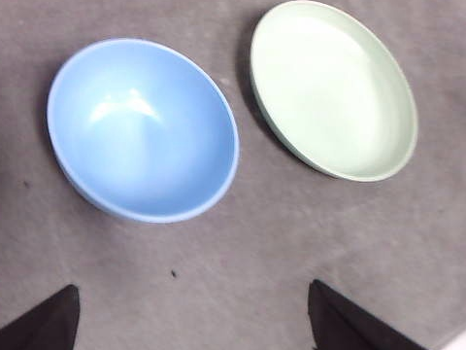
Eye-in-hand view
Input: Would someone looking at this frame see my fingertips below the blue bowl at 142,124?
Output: Yes.
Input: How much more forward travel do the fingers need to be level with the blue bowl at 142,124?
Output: I'd say 245 millimetres.
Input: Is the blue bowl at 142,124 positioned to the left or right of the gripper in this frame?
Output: For the blue bowl at 142,124, it's left.
